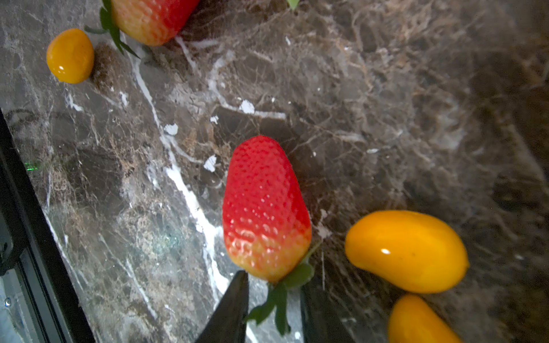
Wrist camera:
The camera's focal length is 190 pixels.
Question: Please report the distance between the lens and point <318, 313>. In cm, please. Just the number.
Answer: 6.6

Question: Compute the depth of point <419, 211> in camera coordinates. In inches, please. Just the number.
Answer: 3.2

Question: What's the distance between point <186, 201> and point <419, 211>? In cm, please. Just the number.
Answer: 12.9

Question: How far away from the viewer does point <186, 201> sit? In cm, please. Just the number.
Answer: 12.8

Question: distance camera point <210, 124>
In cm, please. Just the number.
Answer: 11.9

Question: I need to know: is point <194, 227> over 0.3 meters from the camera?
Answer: no

